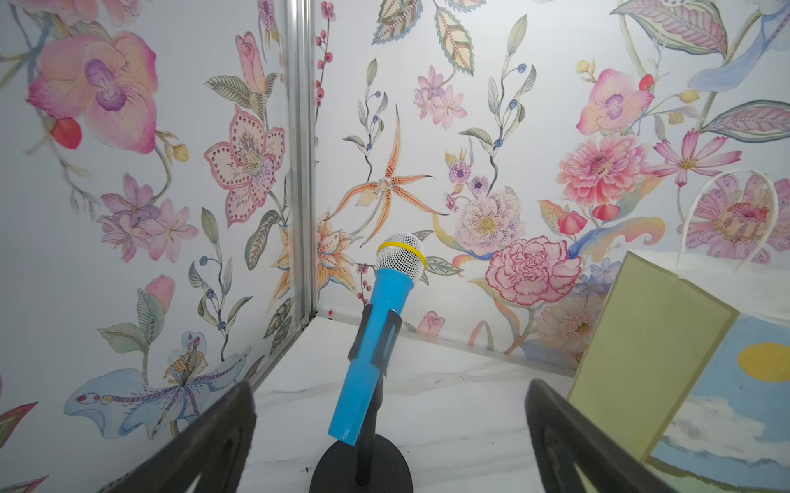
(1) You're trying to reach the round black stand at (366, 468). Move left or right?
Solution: left
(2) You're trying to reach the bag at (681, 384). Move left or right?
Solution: right
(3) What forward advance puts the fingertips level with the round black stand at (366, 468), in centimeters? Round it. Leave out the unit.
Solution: 10
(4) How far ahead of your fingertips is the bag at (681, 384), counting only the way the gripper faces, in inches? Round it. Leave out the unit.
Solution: 4
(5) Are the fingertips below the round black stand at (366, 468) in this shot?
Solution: no
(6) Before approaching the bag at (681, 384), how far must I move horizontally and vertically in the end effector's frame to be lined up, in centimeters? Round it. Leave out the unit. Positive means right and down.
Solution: [25, 12]
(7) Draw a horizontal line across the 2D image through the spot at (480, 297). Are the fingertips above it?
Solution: no
